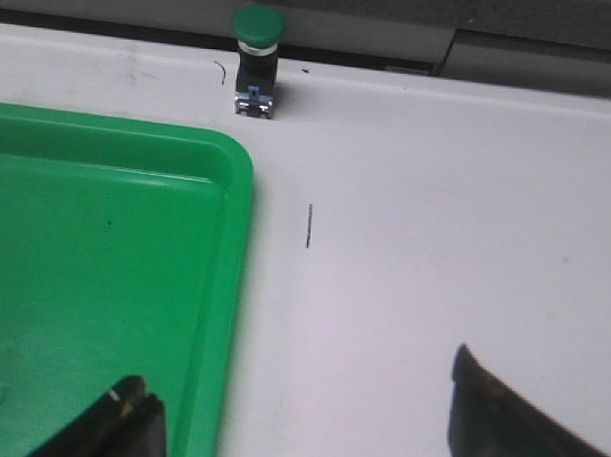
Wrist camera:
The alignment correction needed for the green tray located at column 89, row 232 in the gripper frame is 5.6 inches left and 1.8 inches down.
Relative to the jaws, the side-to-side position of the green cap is 1.1 inches left.
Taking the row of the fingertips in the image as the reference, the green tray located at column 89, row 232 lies above it.
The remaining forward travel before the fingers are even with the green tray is 10.3 inches.
